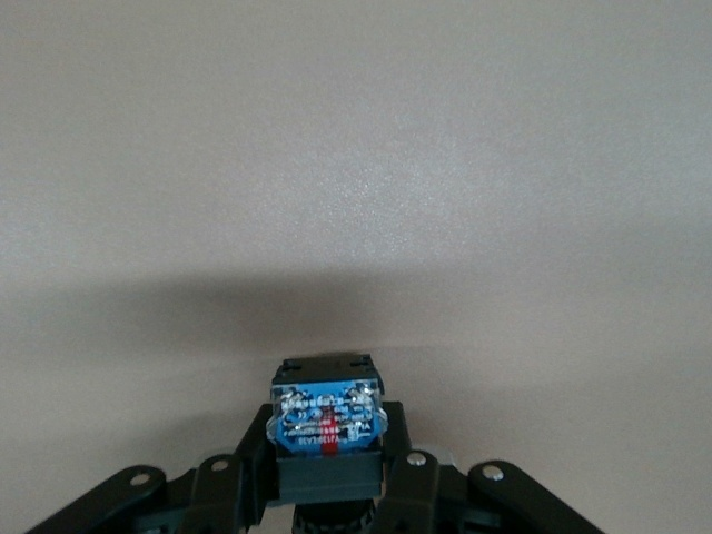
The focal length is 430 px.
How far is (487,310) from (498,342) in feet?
0.04

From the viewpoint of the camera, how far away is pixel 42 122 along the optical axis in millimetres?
158

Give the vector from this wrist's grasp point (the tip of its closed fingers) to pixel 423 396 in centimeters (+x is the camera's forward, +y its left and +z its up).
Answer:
(0.7, -3.7, 0.9)

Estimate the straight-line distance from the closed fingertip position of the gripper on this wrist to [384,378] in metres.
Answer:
0.03

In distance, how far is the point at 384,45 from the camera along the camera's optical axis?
16.4cm

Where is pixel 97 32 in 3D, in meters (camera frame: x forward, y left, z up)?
(0.158, 0.097, 0.087)

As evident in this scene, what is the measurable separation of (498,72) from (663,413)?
15.5cm

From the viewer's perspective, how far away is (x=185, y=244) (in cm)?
16.4

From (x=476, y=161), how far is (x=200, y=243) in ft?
0.36

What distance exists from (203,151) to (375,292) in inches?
3.33

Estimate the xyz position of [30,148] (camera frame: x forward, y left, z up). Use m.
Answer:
(0.159, 0.122, 0.045)

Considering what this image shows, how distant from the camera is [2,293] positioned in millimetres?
161

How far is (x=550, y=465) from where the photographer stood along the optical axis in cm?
17.6

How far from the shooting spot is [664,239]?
6.83 inches

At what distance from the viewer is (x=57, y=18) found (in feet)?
0.52

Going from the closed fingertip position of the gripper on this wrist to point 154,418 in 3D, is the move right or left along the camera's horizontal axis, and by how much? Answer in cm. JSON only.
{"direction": "left", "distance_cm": 6.9}

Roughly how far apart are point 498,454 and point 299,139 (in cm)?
14.8

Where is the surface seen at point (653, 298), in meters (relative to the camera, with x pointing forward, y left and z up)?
(0.175, -0.121, -0.012)

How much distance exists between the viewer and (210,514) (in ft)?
0.29

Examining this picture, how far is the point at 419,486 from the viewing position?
0.10 meters

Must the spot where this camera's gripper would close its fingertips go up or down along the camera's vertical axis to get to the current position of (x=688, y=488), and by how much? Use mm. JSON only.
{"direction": "down", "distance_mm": 33}

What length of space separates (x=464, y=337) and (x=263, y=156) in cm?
10.5
